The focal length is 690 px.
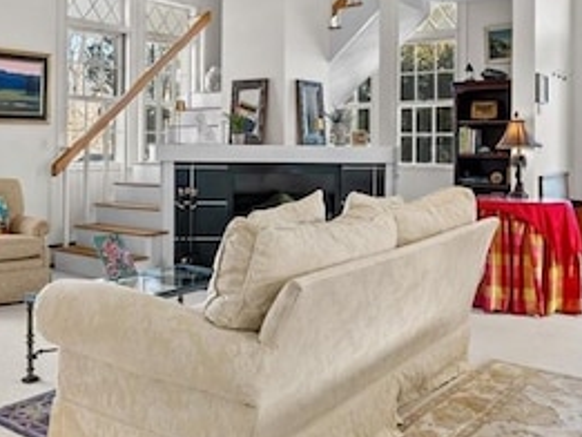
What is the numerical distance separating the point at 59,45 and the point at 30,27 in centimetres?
33

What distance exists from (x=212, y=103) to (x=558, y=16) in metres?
3.28

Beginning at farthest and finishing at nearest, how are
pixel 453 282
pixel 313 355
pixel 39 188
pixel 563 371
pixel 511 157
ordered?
pixel 39 188 → pixel 511 157 → pixel 563 371 → pixel 453 282 → pixel 313 355

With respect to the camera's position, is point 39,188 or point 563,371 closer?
point 563,371

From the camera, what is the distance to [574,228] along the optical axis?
4758mm

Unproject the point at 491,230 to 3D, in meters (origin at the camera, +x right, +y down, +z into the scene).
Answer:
(0.92, 0.05, 3.25)

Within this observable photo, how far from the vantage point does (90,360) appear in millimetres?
2237

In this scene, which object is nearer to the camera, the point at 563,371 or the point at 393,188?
the point at 563,371

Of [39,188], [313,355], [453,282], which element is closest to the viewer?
[313,355]

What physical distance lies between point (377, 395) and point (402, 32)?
16.0ft

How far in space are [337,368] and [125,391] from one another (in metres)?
0.68

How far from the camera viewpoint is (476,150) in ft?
19.6

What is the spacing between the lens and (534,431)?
283 centimetres

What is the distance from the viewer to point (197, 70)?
7645 millimetres

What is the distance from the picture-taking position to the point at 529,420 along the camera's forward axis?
2.94 metres

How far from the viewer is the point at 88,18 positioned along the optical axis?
6.58 meters

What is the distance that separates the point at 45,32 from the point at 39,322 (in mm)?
4536

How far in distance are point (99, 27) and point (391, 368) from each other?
5173mm

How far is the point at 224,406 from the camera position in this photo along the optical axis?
1.98 meters

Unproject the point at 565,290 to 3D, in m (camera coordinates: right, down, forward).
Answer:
(1.83, 0.47, 4.79)

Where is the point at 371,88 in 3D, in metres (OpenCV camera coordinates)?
(0.85, -1.41, 7.37)

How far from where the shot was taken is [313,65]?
6595 mm

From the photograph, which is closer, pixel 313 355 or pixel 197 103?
pixel 313 355
